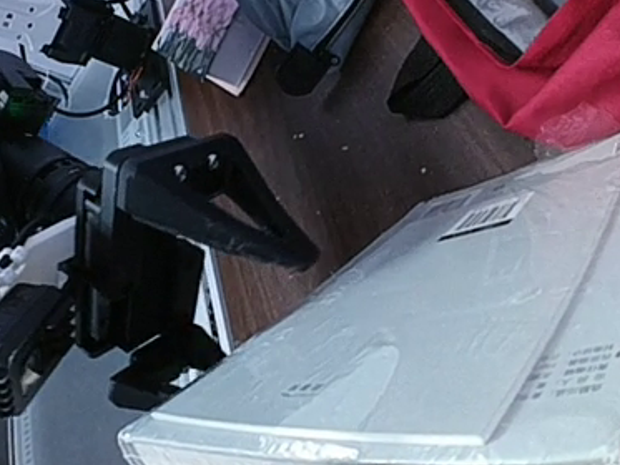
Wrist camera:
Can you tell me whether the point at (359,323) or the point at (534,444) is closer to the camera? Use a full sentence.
The nearer to the camera, of the point at (359,323) and the point at (534,444), is the point at (534,444).
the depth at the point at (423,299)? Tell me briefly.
The point at (423,299) lies at roughly 16.3cm from the camera.
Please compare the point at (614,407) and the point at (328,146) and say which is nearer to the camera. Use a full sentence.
When the point at (614,407) and the point at (328,146) are compared by distance to the camera, the closer is the point at (614,407).
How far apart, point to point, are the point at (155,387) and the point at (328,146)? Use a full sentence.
The straight-line distance between the point at (155,387) and the point at (328,146) is 21.7cm.
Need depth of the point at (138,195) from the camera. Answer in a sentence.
The distance between the camera and the point at (138,195) comes out to 20.9cm.
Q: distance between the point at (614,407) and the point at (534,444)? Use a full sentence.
The distance separating the point at (614,407) and the point at (534,444) is roughly 1.4cm.
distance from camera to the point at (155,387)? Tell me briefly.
The depth at the point at (155,387) is 25.8cm.
